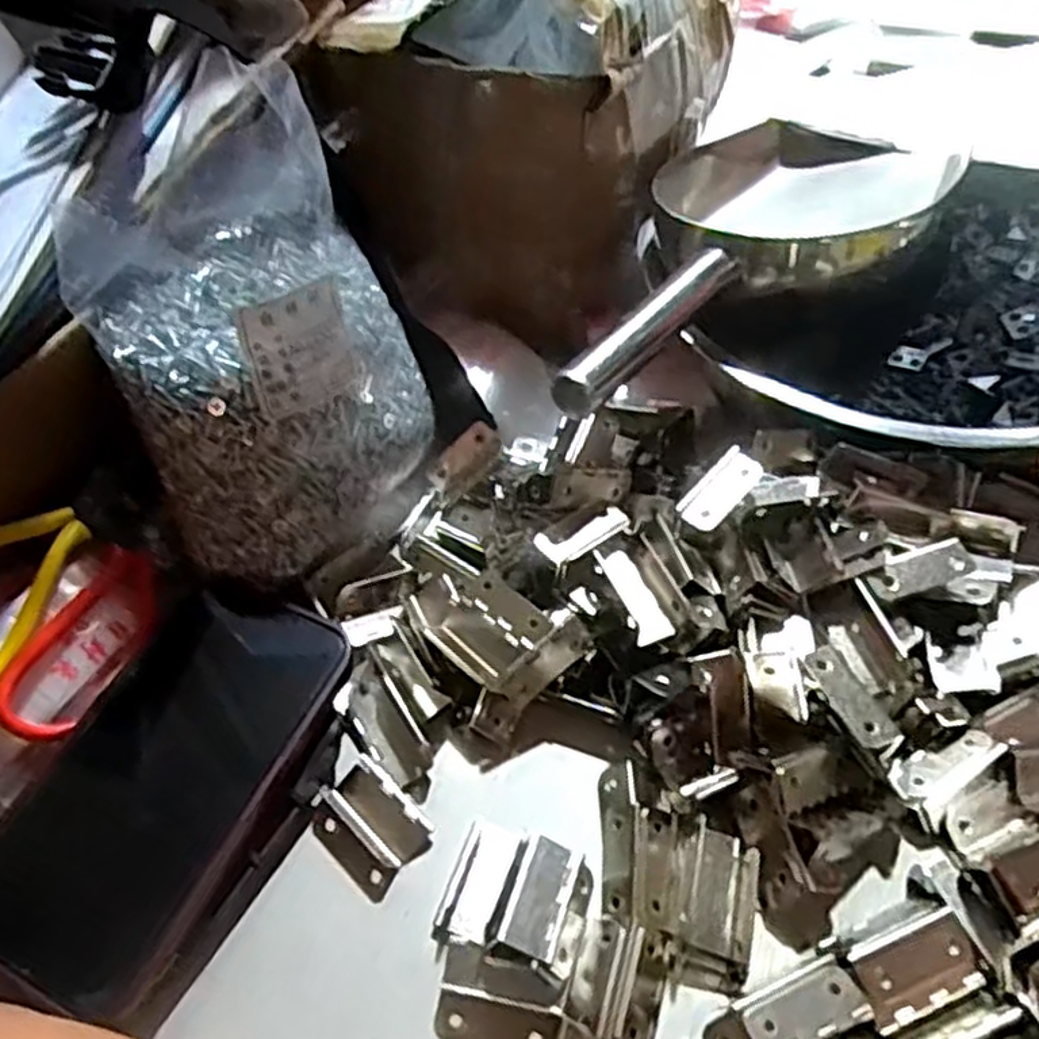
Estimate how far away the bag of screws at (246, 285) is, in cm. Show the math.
Edge pixels: (143, 105), (339, 555)
Actual span ≈ 21.5 cm
Apparent span = √((339 − 143)² + (555 − 105)²) = 491 px
Focal length ≈ 900 px
Depth = focal length × actual span / apparent span = 900 × 21.5 / 491 = 39.4 cm
